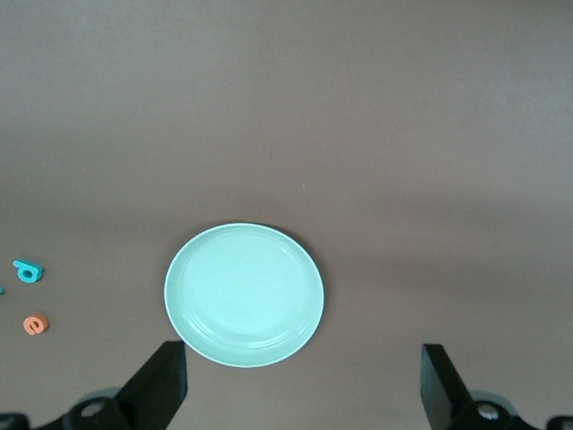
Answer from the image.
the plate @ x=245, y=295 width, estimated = 20 centimeters
